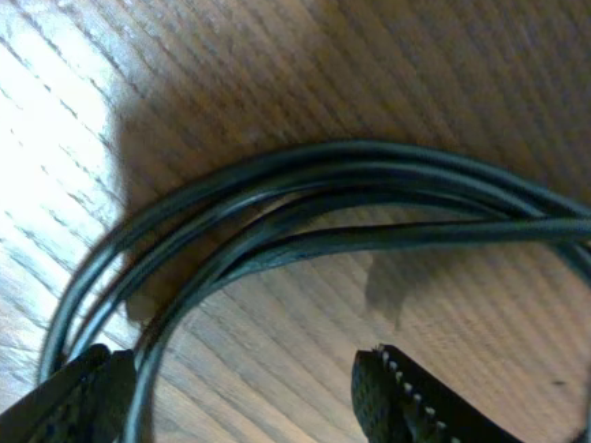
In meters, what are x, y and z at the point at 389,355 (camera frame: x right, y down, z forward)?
(0.018, 0.026, 0.088)

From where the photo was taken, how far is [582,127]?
10.0 centimetres

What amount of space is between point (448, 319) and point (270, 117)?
0.070 meters

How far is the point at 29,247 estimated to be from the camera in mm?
89

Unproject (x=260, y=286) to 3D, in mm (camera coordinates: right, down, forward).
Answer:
(-9, 15, 104)

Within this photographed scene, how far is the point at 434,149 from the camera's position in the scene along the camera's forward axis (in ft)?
0.312

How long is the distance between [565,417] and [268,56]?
14.0cm

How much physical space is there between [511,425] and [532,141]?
0.092 m

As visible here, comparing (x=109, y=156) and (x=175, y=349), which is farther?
(x=175, y=349)

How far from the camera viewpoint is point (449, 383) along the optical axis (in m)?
0.130

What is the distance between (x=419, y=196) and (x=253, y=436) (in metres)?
0.082

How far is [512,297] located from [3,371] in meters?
0.129

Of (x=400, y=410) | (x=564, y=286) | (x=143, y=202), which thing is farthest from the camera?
(x=564, y=286)

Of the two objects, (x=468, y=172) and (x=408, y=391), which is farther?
(x=468, y=172)

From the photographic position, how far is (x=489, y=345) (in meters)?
0.125

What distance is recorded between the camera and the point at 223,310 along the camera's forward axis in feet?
0.345

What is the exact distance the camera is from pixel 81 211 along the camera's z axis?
88 millimetres

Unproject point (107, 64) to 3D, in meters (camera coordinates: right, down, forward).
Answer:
(-0.034, -0.029, 0.076)

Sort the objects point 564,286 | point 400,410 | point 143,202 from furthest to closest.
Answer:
1. point 564,286
2. point 143,202
3. point 400,410

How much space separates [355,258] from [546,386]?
77 mm

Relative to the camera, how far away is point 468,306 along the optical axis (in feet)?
0.385

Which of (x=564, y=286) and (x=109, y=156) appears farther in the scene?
(x=564, y=286)

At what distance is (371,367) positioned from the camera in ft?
0.283
